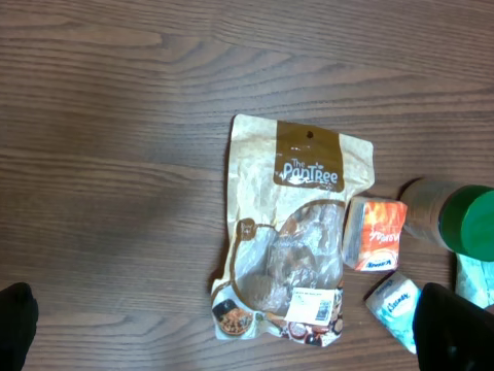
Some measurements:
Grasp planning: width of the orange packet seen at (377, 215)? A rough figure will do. 0.05 metres
